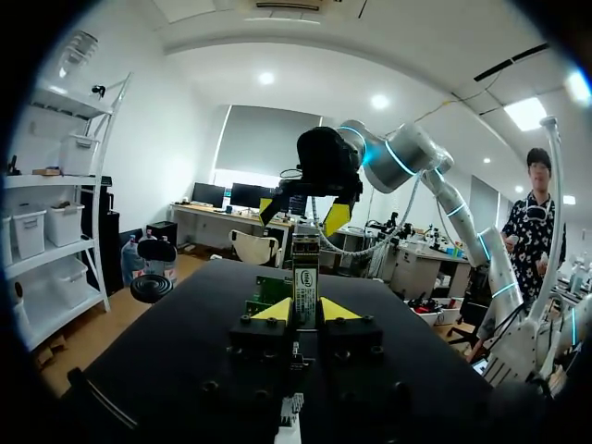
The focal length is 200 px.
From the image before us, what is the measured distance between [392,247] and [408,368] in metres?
2.144

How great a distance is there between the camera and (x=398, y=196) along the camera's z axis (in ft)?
10.131

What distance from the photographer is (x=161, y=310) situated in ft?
0.980

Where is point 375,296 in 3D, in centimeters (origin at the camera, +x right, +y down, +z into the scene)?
(23.6, 23.7, 59.7)

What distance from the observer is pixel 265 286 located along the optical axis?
0.260 metres

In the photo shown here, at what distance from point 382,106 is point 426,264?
2091mm

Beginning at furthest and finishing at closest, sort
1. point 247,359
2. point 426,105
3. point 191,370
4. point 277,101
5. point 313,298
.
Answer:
point 277,101 > point 426,105 > point 191,370 > point 313,298 > point 247,359

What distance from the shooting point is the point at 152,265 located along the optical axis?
58.74 inches

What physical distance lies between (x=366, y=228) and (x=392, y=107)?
5.885 ft

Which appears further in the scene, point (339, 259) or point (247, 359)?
point (339, 259)

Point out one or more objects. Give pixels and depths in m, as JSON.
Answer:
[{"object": "module", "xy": [305, 279], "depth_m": 0.111}]

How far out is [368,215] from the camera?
10.258 ft

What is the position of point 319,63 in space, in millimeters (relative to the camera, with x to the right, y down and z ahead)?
(155, -1747, 1542)

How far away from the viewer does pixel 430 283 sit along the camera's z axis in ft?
5.793

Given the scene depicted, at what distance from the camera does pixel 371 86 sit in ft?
5.787

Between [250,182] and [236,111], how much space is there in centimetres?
138.5

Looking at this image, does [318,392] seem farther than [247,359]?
Yes

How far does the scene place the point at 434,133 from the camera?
2312 millimetres
